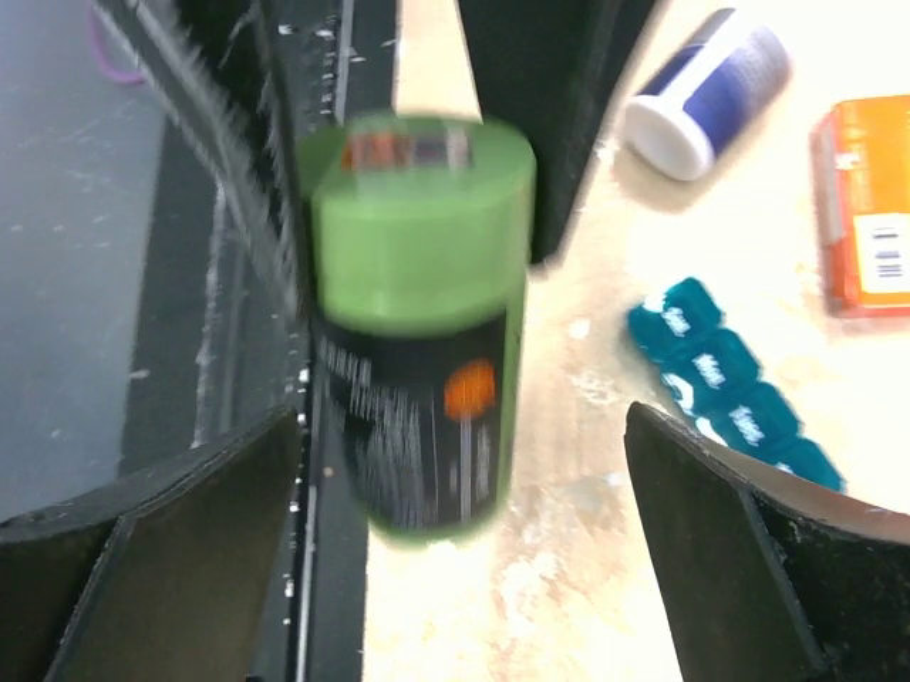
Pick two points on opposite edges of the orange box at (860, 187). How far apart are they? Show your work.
True size ~ 10.1 cm
Edge pixels: (860, 98), (860, 314)
Size in the image = 314 - 98 = 216 px
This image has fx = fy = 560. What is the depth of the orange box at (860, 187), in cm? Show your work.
Depth = focal length * true size / size in the image = 560 * 10.1 / 216 = 26.2 cm
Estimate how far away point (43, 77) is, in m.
0.378
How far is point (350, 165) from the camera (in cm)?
10.2
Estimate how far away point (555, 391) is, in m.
0.287
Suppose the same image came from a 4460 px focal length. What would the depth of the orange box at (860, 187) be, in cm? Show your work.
Depth = focal length * true size / size in the image = 4460 * 10.1 / 216 = 208.5 cm
